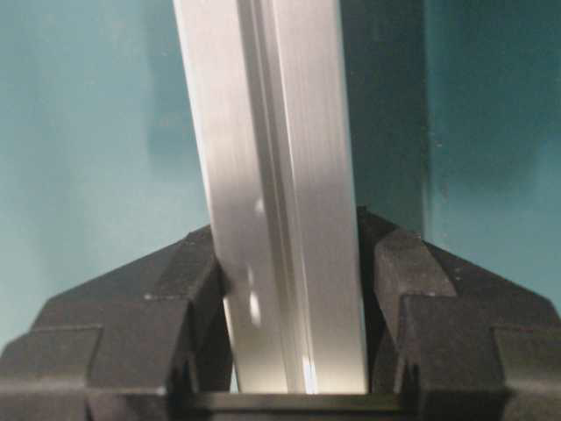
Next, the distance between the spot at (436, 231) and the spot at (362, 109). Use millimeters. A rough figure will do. Roughly 43 mm.
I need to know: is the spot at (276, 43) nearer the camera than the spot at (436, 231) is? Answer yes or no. Yes.
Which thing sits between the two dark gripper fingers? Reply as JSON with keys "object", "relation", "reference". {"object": "metal rail", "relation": "between", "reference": "dark gripper fingers"}
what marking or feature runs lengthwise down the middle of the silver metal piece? a darker groove-like line
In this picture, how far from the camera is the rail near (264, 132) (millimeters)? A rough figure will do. Roughly 109 mm.
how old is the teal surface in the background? can't tell from the photo
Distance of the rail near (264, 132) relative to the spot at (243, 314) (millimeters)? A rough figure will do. Roughly 38 mm.
